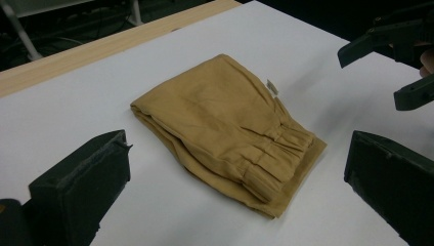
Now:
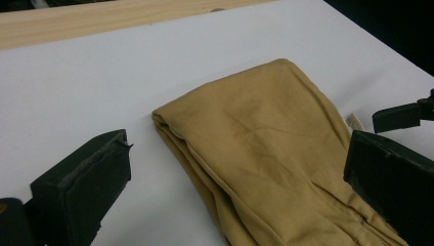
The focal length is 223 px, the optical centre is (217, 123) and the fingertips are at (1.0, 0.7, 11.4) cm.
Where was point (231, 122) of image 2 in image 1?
[184, 101]
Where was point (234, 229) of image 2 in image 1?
[187, 158]
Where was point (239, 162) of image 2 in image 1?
[189, 122]
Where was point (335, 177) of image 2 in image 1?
[256, 121]
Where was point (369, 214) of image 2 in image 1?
[275, 136]
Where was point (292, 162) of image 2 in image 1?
[224, 117]
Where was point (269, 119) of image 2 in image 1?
[211, 95]
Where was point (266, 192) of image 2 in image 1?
[203, 133]
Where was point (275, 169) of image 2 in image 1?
[213, 122]
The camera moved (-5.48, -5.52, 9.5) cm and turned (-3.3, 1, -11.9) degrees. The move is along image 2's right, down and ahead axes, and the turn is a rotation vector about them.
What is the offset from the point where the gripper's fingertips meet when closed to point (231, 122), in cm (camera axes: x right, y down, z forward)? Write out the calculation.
In image 1: (184, 101)
Lens distortion: small
Corrected for the turn = (184, 101) rotated by (3.3, -1, 11.9) degrees = (186, 81)
Parallax in x = 186 − 231 = -45 px
Pixels from centre = 186 − 217 = -31 px
Depth = (focal length × move right − pixels from centre × move ahead) / parallax = (223 × (-5.48) − (-31) × 9.5) / (-45) = (-1222.04 − (-294.5)) / (-45) = -927.54 / (-45) = 20.6 cm
Right of the camera = (x − centre x) × depth / focal length = (231 − 217) × 20.6 / 223 = 1.3 cm
Down from the camera = (y − centre y) × depth / focal length = (122 − 123) × 20.6 / 223 = -0.1 cm
Offset = (right, down, depth) − fingertips = (1.3, -0.1, 20.6) − (1.0, 0.7, 11.4) = (0.3, -0.8, 9.2) cm
Would the fingertips close on that exact spot? no
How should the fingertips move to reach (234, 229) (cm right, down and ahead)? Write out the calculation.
In image 1: (187, 158)
Lens distortion: small
Corrected for the turn = (187, 158) rotated by (3.3, -1, 11.9) degrees = (178, 138)
Parallax in y = 138 − 229 = -91 px
Pixels from centre = 138 − 123 = 15 px
Depth = (focal length × move down − pixels from centre × move ahead) / parallax = (223 × (-5.52) − 15 × 9.5) / (-91) = (-1230.96 − 142.5) / (-91) = -1373.46 / (-91) = 15.1 cm
Right of the camera = (x − centre x) × depth / focal length = (234 − 217) × 15.1 / 223 = 1.2 cm
Down from the camera = (y − centre y) × depth / focal length = (229 − 123) × 15.1 / 223 = 7.2 cm
Offset = (right, down, depth) − fingertips = (1.2, 7.2, 15.1) − (1.0, 0.7, 11.4) = (0.2, 6.5, 3.7) cm
Would the fingertips close on that exact spot? no
